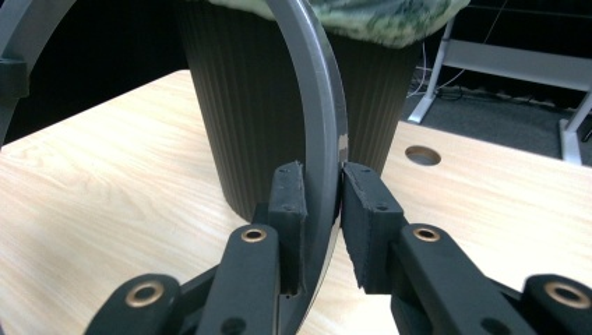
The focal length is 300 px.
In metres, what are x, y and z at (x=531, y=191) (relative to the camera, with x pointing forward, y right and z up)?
(0.377, 0.297, -0.030)

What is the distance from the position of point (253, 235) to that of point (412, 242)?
37 millimetres

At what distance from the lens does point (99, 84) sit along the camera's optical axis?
1.118 metres

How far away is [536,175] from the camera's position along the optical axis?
40.4cm

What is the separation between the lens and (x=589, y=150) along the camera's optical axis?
1.535m

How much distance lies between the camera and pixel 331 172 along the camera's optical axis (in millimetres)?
96

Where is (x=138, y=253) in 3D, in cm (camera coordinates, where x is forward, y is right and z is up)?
(30.1, -15.6, -8.5)

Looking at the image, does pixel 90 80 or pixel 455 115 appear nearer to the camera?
pixel 90 80

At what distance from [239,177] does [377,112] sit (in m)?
0.141

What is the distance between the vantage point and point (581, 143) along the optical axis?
157.9cm

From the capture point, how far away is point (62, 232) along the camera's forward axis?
0.320 meters

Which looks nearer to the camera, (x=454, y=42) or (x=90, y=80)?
(x=90, y=80)

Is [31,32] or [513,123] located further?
[513,123]

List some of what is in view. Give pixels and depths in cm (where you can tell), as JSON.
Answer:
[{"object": "ring", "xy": [321, 105]}, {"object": "bin", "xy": [238, 105], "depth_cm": 23.4}]

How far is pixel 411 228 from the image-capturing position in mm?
73

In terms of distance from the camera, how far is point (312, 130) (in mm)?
100

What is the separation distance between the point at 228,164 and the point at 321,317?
0.160 meters

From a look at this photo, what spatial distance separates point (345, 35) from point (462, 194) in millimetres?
280
